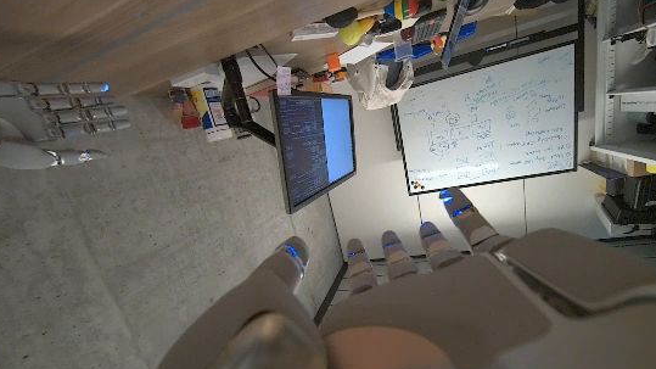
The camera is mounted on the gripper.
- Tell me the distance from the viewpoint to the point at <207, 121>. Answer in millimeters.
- 1232 millimeters
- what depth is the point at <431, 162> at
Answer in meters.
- 2.116 meters
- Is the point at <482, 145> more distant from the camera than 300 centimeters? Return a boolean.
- false
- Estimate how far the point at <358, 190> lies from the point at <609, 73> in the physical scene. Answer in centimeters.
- 198.0 centimeters
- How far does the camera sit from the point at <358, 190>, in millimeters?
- 2667 millimeters
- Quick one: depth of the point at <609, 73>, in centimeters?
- 165.1 centimeters
